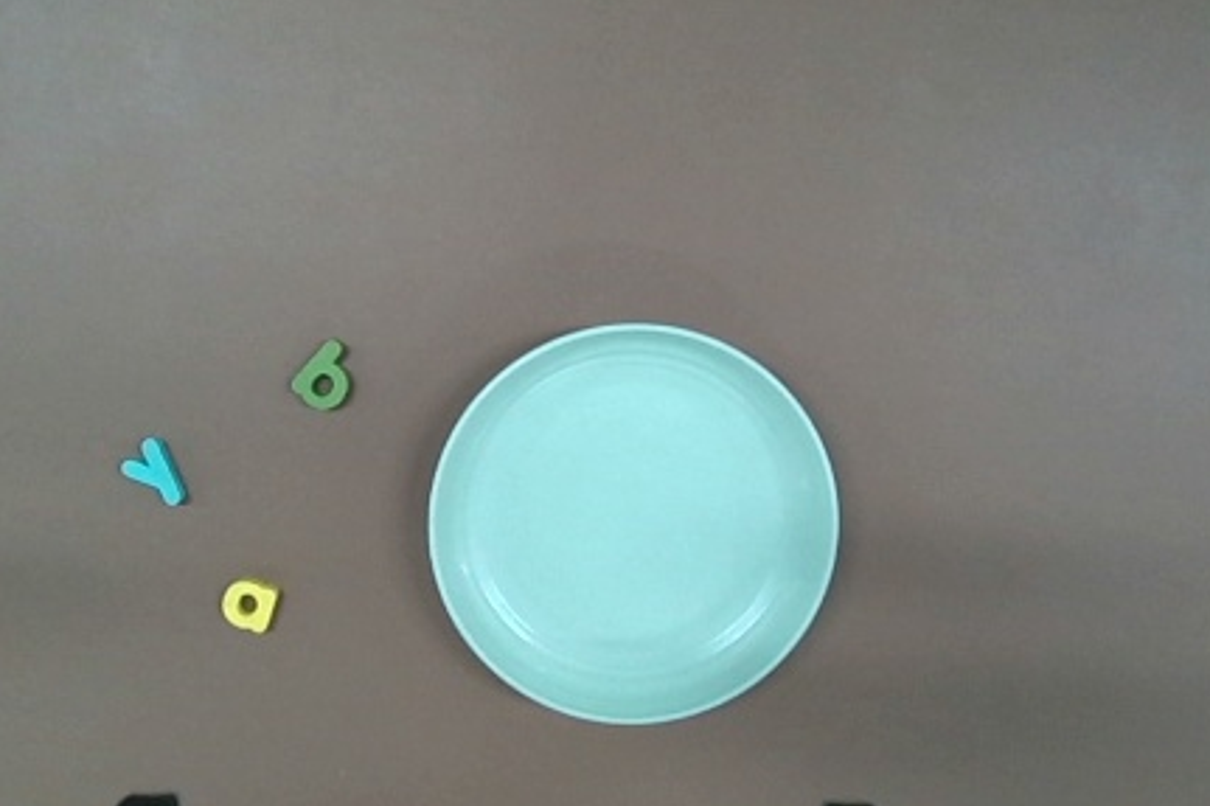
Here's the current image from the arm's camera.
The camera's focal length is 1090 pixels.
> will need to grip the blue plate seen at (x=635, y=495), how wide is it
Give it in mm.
About 198 mm.
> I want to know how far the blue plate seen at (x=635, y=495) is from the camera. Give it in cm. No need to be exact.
About 55 cm.
